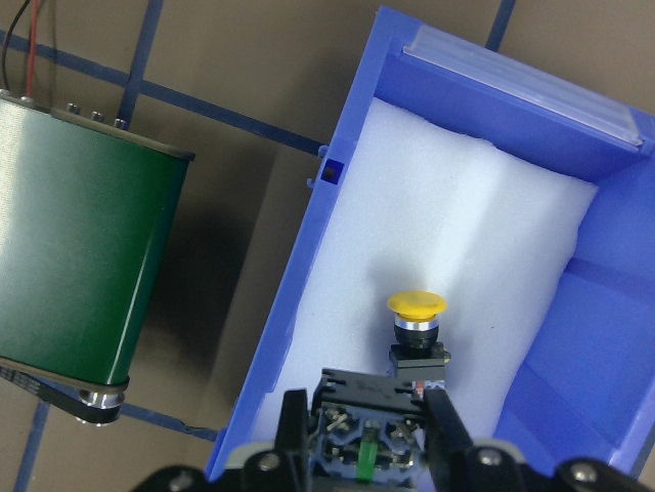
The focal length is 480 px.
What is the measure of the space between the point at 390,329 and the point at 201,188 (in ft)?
0.57

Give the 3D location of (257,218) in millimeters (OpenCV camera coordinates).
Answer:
(-54, -20, 358)

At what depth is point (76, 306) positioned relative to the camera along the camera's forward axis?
292mm

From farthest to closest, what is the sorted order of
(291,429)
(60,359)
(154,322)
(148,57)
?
(154,322), (148,57), (60,359), (291,429)

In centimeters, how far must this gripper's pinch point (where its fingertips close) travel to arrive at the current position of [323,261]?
18.0

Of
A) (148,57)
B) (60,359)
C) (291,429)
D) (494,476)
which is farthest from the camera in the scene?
(148,57)

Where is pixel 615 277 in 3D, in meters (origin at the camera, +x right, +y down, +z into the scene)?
(0.175, 0.019, 0.291)

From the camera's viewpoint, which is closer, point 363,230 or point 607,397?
point 607,397

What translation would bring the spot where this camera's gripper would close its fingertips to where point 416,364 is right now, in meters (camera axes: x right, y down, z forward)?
(0.045, 0.020, 0.151)

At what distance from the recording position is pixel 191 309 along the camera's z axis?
366 millimetres

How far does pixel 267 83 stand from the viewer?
0.34 meters

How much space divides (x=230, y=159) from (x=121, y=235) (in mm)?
101

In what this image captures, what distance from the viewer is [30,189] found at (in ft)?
0.92

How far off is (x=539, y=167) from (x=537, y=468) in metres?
0.20

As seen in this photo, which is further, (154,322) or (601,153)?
(154,322)

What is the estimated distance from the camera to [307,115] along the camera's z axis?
349 mm

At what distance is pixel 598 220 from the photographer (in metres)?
0.32

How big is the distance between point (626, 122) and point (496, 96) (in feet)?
0.28

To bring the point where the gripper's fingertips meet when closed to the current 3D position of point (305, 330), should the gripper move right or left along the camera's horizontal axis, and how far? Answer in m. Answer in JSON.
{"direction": "left", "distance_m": 0.029}

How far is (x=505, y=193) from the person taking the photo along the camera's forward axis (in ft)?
1.09

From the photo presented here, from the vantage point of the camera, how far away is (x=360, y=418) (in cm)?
15.0

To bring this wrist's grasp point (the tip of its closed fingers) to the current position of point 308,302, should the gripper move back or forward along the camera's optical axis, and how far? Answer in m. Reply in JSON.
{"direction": "forward", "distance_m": 0.177}

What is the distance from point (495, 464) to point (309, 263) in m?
0.13

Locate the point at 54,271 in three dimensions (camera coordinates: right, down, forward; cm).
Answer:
(-16.7, 1.5, 28.9)

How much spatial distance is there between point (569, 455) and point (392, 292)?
145 millimetres

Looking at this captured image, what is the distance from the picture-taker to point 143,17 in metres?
0.34

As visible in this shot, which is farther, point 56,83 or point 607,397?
point 56,83
